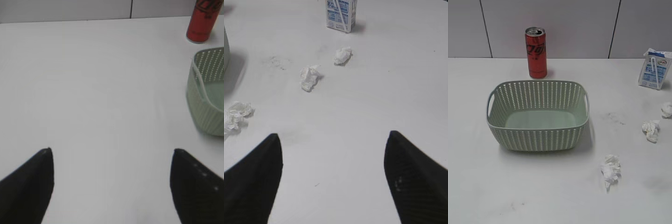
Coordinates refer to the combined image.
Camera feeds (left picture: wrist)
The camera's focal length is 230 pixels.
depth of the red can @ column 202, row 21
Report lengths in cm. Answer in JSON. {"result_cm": 57.2}
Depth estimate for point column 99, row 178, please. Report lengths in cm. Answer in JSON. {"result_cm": 39.3}
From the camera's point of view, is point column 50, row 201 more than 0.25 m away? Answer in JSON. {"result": true}
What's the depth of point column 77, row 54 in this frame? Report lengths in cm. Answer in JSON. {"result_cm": 56.5}
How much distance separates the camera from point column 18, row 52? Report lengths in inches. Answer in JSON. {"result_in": 22.0}
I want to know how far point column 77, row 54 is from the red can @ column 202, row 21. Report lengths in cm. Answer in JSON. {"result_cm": 32.2}
